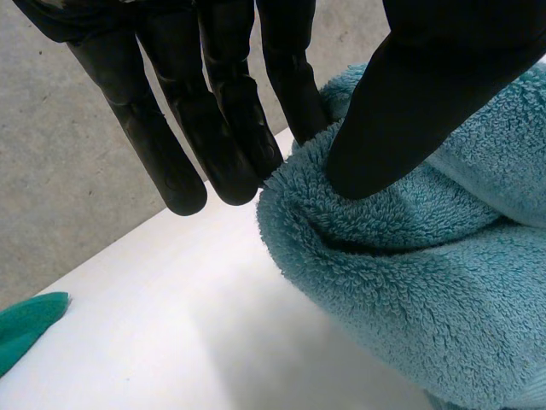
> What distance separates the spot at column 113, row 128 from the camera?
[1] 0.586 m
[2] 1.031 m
[1] 0.586 m
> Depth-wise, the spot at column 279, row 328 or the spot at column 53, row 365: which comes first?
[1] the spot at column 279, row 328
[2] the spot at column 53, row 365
[1] the spot at column 279, row 328
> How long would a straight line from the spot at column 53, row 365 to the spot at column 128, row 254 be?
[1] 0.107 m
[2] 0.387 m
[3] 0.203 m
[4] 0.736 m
[3] 0.203 m
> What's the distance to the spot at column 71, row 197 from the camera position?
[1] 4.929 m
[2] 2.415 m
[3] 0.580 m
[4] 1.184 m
[3] 0.580 m
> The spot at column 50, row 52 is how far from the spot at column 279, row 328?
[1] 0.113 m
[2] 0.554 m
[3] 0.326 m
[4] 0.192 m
[2] 0.554 m
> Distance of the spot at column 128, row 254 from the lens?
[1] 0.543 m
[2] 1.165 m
[1] 0.543 m
